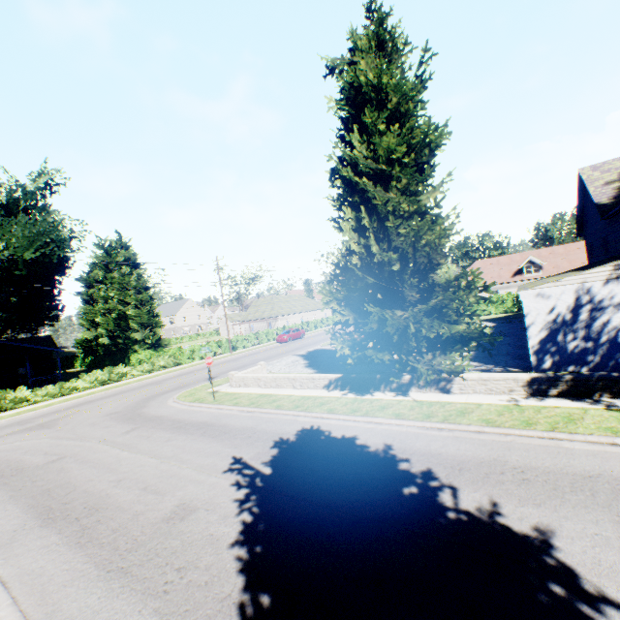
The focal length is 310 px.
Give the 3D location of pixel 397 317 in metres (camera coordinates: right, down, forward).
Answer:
(3.43, 0.28, 12.12)

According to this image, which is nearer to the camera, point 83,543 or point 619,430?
point 83,543

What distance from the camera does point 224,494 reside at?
750 centimetres

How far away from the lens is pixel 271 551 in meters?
5.48

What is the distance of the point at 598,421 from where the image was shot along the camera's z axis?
8055mm

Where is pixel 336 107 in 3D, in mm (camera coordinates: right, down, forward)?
(1194, -9099, 13898)

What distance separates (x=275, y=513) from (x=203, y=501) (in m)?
2.01

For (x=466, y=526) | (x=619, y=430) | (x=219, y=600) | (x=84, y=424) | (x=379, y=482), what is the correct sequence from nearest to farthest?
(x=219, y=600) < (x=466, y=526) < (x=379, y=482) < (x=619, y=430) < (x=84, y=424)

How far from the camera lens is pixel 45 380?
3662 cm

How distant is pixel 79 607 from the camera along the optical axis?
16.2ft

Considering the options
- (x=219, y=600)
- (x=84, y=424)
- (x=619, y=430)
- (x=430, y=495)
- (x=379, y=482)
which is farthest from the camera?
(x=84, y=424)

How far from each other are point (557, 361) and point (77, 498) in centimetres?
1733

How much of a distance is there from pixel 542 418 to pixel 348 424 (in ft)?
18.5

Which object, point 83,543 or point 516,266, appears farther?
point 516,266

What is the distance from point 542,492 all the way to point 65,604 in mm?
8571

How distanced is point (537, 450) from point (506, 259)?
53.1 meters

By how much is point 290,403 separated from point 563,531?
10061mm

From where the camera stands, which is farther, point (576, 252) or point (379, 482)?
point (576, 252)

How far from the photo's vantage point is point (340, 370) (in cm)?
1931

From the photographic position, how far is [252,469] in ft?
28.0

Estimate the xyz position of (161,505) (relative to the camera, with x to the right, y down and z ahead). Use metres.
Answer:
(-3.58, 4.70, 7.46)

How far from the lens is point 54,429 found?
51.3 ft

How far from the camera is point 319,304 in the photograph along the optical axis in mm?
75938
